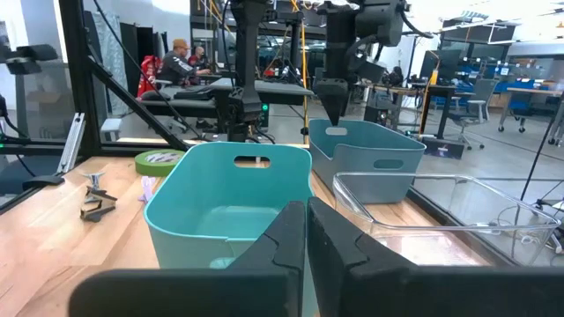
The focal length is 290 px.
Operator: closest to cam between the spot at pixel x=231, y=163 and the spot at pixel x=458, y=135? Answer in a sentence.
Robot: That's the spot at pixel x=231, y=163.
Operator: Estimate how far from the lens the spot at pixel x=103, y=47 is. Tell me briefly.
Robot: 4.752 meters.
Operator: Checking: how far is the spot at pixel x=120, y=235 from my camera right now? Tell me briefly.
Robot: Approximately 0.412 meters.
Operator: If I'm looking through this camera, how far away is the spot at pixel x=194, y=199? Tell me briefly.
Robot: 0.420 meters.
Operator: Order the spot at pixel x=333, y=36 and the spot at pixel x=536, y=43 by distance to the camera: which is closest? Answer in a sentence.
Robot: The spot at pixel x=333, y=36 is nearer the lens.
